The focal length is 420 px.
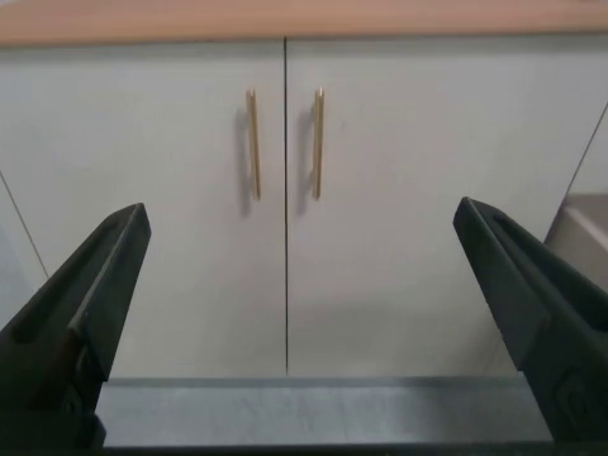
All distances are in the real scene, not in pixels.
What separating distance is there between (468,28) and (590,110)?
0.678ft

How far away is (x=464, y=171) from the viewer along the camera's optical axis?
582 millimetres

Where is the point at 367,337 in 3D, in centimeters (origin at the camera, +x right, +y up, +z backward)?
(11.9, -20.6, -78.7)

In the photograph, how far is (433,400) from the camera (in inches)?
36.79

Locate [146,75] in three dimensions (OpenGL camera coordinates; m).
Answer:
(-0.186, 0.180, -0.477)

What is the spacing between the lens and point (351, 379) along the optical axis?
93.5 centimetres

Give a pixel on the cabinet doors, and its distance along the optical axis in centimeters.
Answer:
(286, 190), 58.4 centimeters

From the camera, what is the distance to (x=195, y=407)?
0.891 metres

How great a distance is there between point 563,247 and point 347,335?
376mm

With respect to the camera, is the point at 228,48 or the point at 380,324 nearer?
the point at 228,48

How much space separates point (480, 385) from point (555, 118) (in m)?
0.658

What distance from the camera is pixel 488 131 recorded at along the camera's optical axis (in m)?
0.548

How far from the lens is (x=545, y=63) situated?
50.0cm

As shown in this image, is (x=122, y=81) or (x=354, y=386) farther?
(x=354, y=386)

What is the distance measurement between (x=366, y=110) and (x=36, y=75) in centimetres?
39.9

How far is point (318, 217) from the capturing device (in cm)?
61.4

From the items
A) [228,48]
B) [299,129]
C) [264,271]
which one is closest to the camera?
[228,48]

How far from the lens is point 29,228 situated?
1.960 feet
